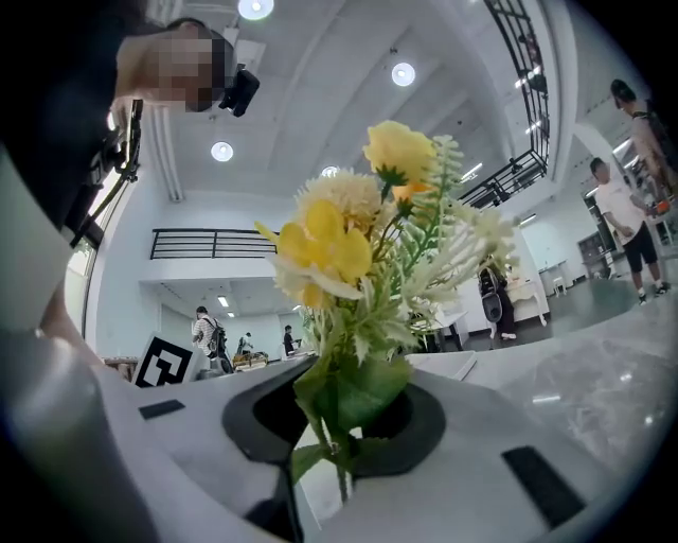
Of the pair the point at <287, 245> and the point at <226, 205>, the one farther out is the point at <226, 205>.
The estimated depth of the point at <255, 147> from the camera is two hundred ninety-two centimetres.
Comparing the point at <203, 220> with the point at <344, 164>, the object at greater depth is the point at <344, 164>.
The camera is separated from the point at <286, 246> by nine centimetres.
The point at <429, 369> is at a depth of fifty-one centimetres.
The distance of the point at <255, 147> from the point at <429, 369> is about four hundred seventy-four centimetres.
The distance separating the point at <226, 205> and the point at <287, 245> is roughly four hundred thirty centimetres.
